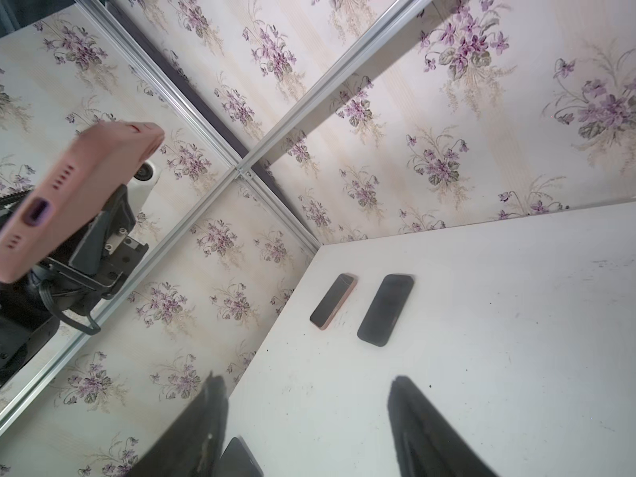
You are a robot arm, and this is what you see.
How do the pink case at x=333, y=301 and the spot at pixel x=216, y=440 compare, which is closer to the camera? Answer in a sentence. Between the pink case at x=333, y=301 and the spot at pixel x=216, y=440, the lens is nearest to the spot at pixel x=216, y=440.
How far is it from the spot at pixel x=337, y=140 over to the pink case at x=333, y=301? Give it in centimetres. Answer in a sentence. The actual distance between the spot at pixel x=337, y=140 and the pink case at x=333, y=301 is close to 38.0 centimetres.
The spot at pixel x=565, y=264 is how far from the spot at pixel x=305, y=190? Give it in centimetres. Answer in a sentence. The actual distance between the spot at pixel x=305, y=190 and the spot at pixel x=565, y=264 is close to 64.8 centimetres.
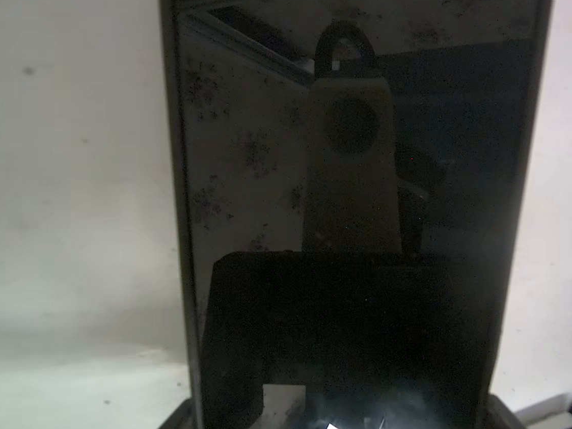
How far is it from the spot at pixel x=105, y=389 over to the spot at pixel x=161, y=370? Give it in centimetres. Answer in a sentence. The actual distance between the spot at pixel x=105, y=389 and the spot at pixel x=161, y=370 is close to 1.5 centimetres.
The spot at pixel x=103, y=185 is how far from the spot at pixel x=15, y=288? Give it in centimetres. Answer in a sentence. The actual distance between the spot at pixel x=15, y=288 and the spot at pixel x=103, y=185 is close to 3.2 centimetres.
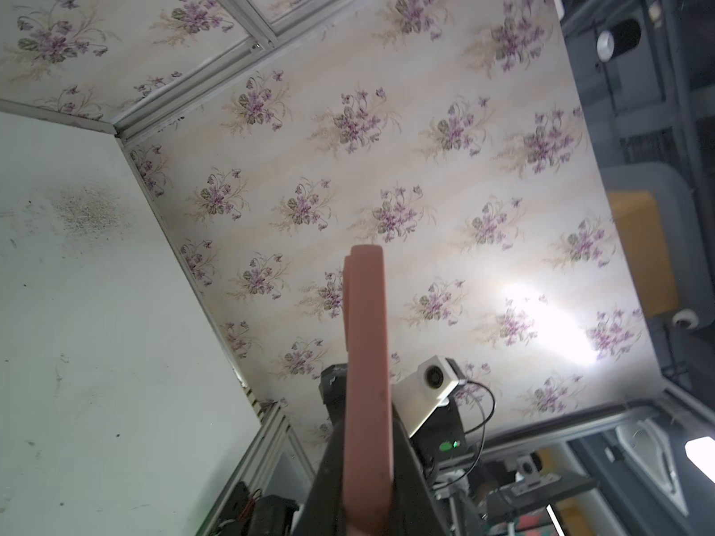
How far is it from the pink phone case at x=366, y=362 over to the spot at pixel x=328, y=295? Give it in centimetres. Answer in a sentence. The actual distance between the pink phone case at x=366, y=362 and the spot at pixel x=328, y=295 is close to 70.4 centimetres.
The spot at pixel x=549, y=250 is how far from the spot at pixel x=81, y=292? Give it in centimetres. Answer in a sentence. The actual distance between the spot at pixel x=81, y=292 and the spot at pixel x=549, y=250 is close to 90.8 centimetres.
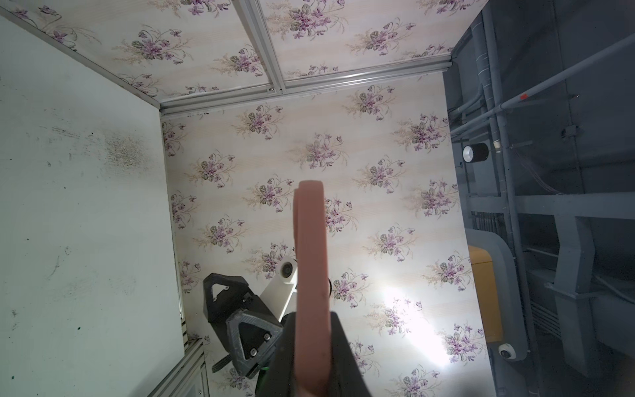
How far is it from the case at x=311, y=275 over to the spot at pixel x=208, y=249? Give it in centimetres. Answer in a sentence. The actual distance between the case at x=311, y=275 and the spot at pixel x=208, y=249 is close to 79.1 centimetres.
The spot at pixel x=215, y=251 is how far from the spot at pixel x=533, y=261? Give it in centimetres. Answer in a sentence. The actual distance between the spot at pixel x=533, y=261 and the spot at pixel x=215, y=251 is close to 272.5 centimetres.
